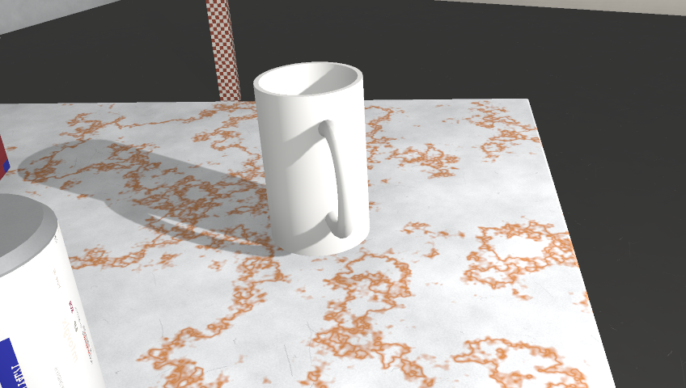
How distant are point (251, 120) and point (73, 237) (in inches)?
8.94

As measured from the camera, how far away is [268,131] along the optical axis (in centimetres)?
40.8

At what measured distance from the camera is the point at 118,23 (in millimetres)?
3797

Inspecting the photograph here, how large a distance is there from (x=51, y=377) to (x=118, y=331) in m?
0.11

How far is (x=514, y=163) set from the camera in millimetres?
537

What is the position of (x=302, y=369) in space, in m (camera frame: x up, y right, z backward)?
(-0.087, -0.020, -0.345)

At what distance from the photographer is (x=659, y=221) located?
1635 millimetres

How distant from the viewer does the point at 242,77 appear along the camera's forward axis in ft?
9.23

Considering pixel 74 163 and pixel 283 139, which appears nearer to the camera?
pixel 283 139

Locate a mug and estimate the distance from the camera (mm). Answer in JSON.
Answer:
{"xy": [310, 156], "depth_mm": 404}

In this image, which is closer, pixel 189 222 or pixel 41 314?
pixel 41 314

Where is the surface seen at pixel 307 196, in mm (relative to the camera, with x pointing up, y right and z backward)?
(-1, -21, -416)

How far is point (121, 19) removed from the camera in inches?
152.79

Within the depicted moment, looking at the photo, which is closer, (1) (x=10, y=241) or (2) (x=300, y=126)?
(1) (x=10, y=241)

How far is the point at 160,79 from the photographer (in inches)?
112.17

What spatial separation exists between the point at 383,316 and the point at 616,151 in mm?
1790

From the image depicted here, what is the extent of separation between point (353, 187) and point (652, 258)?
4.303 ft

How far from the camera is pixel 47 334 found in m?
0.26
